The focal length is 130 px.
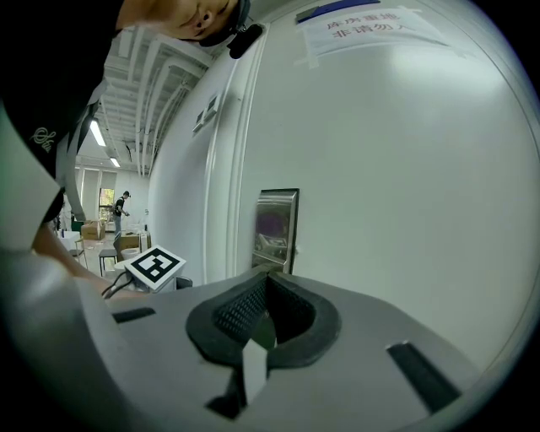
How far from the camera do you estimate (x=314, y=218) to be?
0.160m

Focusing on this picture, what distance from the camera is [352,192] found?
132 millimetres

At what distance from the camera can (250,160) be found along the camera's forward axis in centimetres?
23.9

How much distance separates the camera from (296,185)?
17.7 cm

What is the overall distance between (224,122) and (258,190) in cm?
22.0

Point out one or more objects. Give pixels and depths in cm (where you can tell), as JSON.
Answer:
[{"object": "plate", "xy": [276, 224], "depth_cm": 18.5}, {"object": "paper notice", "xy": [371, 26]}]

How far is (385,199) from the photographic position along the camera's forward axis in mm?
109

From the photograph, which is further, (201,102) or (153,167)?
(153,167)

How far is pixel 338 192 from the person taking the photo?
142mm

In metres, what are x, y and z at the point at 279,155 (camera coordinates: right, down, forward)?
(0.016, -0.091, 0.197)

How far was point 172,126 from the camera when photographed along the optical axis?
1.130 metres

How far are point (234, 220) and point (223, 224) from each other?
31mm

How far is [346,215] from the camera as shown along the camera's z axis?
0.136 m

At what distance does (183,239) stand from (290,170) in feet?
1.769

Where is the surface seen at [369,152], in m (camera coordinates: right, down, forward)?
(0.116, -0.069, 0.118)

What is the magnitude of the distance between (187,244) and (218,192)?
12.87 inches

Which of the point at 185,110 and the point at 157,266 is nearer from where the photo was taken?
the point at 157,266
